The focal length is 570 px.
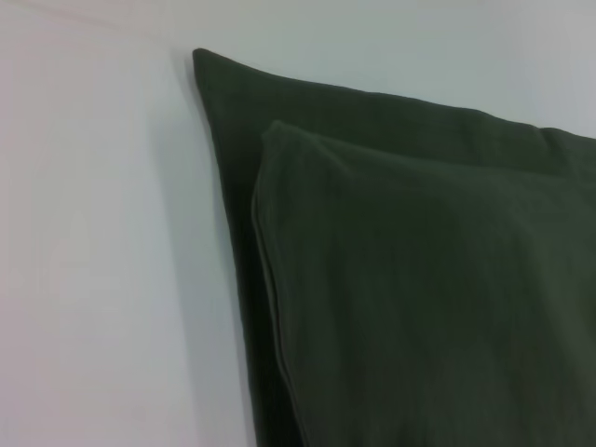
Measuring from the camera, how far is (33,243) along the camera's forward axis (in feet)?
0.675

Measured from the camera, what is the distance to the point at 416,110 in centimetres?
34.5

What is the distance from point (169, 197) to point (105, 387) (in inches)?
3.24

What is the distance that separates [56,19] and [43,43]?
0.018 metres

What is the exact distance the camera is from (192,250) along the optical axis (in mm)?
232

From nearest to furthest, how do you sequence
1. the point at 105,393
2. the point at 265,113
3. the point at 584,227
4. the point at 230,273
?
the point at 105,393, the point at 230,273, the point at 265,113, the point at 584,227

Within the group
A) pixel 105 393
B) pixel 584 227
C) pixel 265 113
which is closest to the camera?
pixel 105 393

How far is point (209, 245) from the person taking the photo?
0.237 meters

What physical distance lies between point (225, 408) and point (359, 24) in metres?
0.264

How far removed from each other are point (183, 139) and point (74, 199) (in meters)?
0.059

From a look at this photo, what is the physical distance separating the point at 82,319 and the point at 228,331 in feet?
0.177

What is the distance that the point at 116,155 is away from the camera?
9.43 inches

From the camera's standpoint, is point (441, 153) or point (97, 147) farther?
point (441, 153)

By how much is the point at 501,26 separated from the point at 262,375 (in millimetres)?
367

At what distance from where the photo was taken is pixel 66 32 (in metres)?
0.262

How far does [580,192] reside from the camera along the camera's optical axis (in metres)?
0.373

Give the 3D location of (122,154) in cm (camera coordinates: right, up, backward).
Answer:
(-7.1, 3.1, -24.1)

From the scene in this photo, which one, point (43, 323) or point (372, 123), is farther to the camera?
point (372, 123)

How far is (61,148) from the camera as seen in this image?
230mm

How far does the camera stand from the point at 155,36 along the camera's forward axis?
284 millimetres

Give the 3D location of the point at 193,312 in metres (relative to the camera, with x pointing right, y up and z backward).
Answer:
(-0.038, -0.033, -0.219)

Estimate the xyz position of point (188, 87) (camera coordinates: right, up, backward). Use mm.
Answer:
(-50, 68, -277)

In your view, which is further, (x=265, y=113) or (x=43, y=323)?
(x=265, y=113)
